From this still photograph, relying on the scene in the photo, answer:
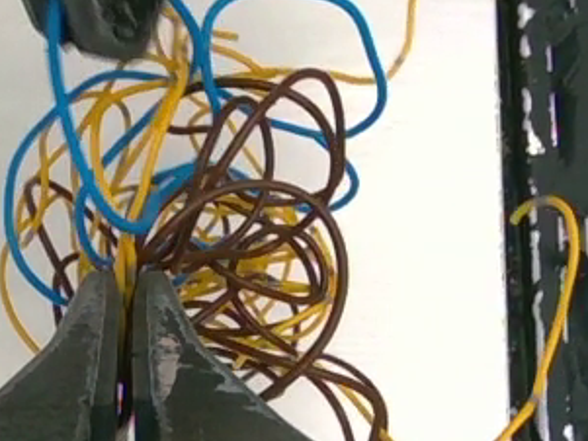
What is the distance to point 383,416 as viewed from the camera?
0.304 metres

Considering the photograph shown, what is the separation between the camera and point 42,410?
0.084m

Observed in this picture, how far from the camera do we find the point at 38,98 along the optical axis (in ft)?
1.062

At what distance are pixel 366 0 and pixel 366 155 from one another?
0.198ft

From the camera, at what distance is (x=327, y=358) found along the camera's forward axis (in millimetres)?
309

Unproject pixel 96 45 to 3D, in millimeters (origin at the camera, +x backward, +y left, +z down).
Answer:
(-113, 27, -24)

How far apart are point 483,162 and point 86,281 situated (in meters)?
0.216

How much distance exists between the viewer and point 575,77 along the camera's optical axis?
325 mm

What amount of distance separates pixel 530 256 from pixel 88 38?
0.236m

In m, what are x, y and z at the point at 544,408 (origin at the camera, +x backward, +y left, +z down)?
(-0.310, -0.082, 0.064)

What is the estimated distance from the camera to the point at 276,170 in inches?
12.34

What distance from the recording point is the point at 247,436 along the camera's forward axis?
0.262 feet

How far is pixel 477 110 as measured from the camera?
0.324 m

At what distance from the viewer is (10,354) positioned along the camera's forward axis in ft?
1.017

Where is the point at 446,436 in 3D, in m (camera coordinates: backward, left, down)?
(-0.309, -0.050, 0.074)
